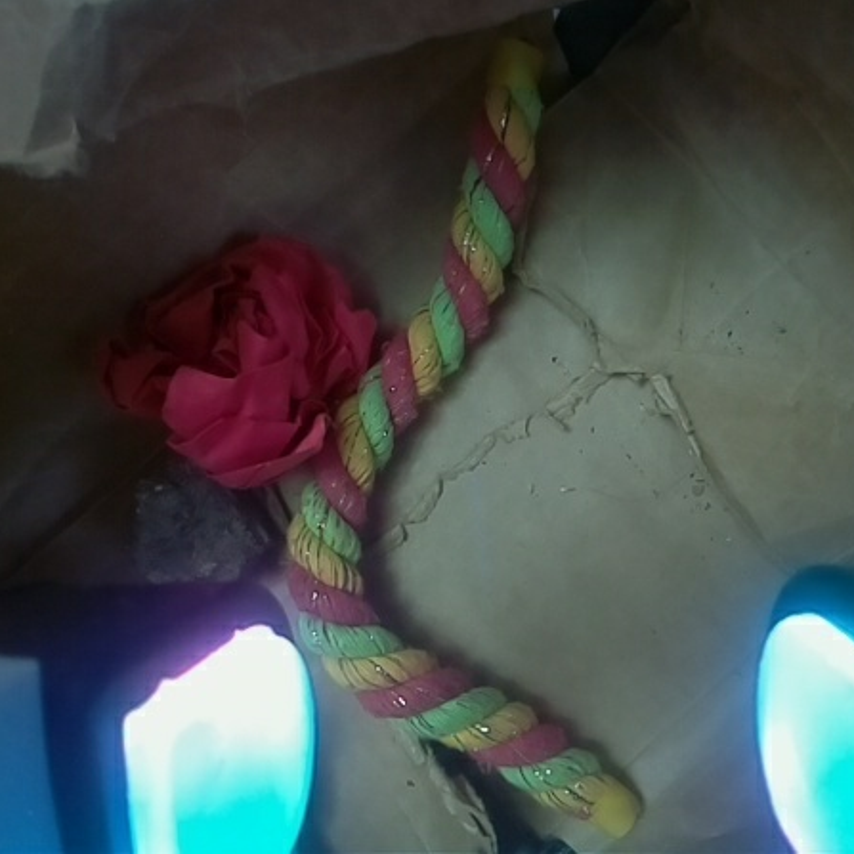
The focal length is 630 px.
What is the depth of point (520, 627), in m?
0.163
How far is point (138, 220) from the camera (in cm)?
13.3
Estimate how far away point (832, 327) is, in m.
0.166
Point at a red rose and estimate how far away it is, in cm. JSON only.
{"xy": [237, 356], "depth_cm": 13.2}
